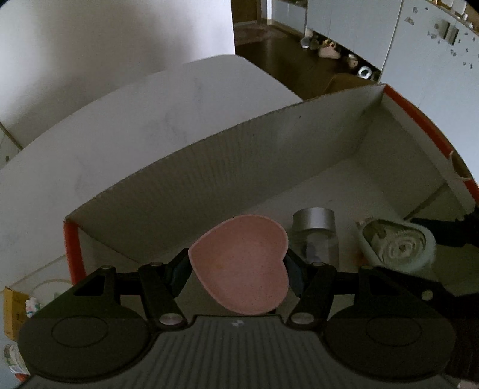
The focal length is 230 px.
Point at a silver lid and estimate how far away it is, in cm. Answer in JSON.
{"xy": [307, 219], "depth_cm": 17.5}
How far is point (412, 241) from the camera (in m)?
0.117
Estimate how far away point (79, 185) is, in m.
0.251
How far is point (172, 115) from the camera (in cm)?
29.5
